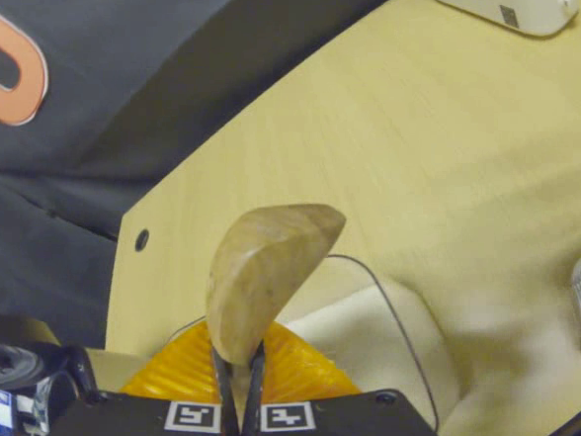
sensor-to-wooden spoon seen at (261,275) distance: 9.3 centimeters
sensor-to-surface at (478,114) distance: 26.9 centimeters
closest between the surface at (71,310) and the surface at (456,203): The surface at (456,203)
